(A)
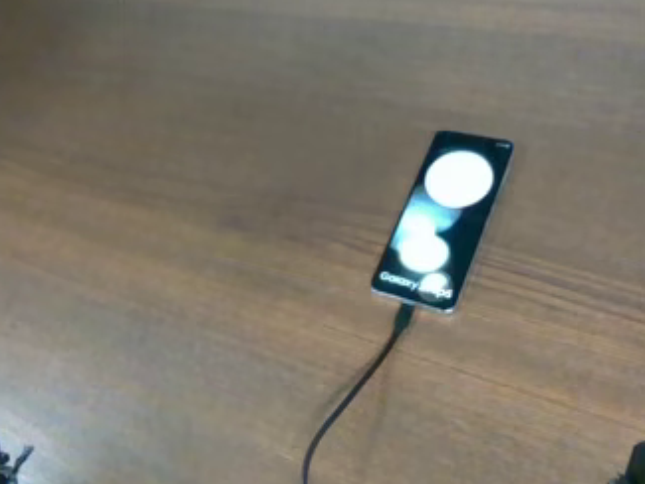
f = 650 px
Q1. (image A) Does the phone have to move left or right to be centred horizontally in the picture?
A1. left

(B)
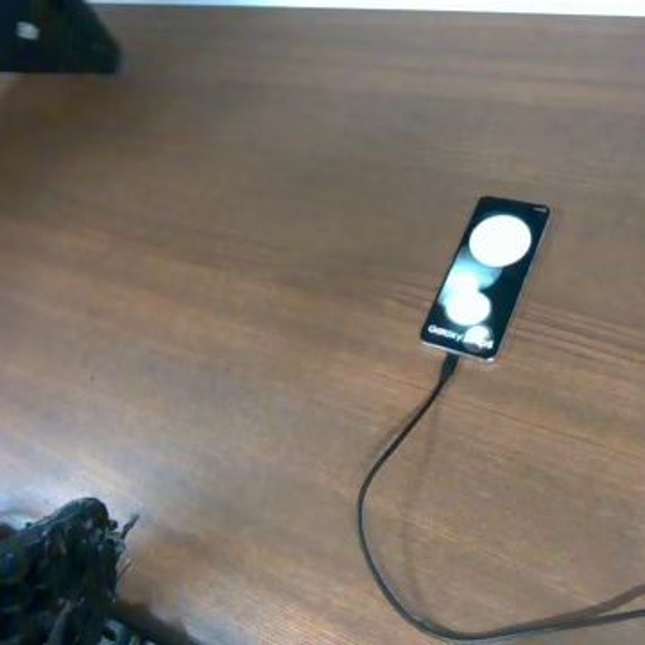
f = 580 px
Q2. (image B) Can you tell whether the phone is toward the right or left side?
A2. right

